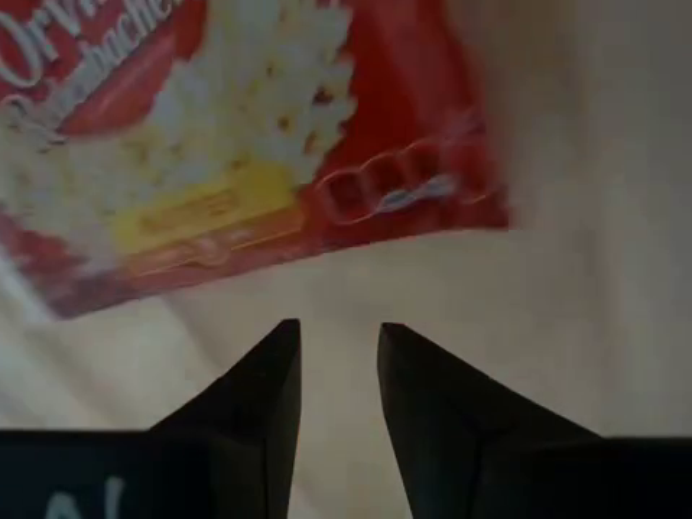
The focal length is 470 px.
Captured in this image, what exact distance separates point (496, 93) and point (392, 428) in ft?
0.245

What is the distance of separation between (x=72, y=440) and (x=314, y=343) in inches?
4.91

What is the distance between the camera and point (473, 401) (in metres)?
0.069

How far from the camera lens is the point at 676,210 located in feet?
0.367

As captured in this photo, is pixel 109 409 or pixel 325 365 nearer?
pixel 325 365

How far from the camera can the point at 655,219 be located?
0.114 meters

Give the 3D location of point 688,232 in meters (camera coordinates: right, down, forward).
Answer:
(0.078, -0.006, 0.114)

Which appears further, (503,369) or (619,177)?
(503,369)

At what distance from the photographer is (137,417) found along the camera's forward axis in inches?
7.93

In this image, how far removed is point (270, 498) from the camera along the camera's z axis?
0.064 m

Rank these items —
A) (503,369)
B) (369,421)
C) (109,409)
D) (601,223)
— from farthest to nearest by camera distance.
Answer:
(109,409) → (369,421) → (503,369) → (601,223)

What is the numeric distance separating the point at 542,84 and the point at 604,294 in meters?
0.058

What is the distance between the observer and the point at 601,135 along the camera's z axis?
0.106 metres

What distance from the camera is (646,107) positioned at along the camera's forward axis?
102mm

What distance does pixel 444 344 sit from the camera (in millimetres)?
146

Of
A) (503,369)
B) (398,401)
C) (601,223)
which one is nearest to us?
(398,401)

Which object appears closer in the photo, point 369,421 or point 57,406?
point 369,421

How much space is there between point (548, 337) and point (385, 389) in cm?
6.3

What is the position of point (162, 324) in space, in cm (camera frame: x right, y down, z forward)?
(-6.8, 2.4, 16.7)

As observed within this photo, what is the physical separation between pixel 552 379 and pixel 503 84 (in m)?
0.089

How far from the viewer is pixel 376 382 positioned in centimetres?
16.0

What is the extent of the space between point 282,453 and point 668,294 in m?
0.105

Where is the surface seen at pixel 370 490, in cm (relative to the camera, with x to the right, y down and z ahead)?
(1.0, 9.6, 19.4)
